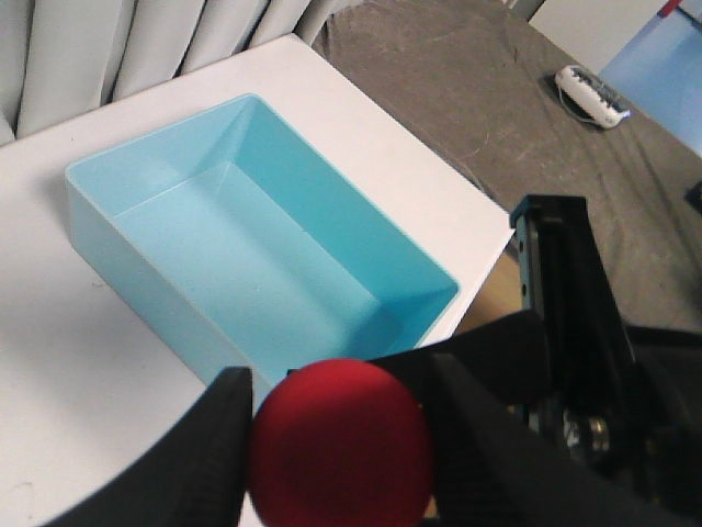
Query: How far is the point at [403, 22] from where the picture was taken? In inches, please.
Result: ~46.4 in
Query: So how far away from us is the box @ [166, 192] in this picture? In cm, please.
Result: ~61.5 cm
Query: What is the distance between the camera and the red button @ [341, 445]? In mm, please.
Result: ~103 mm
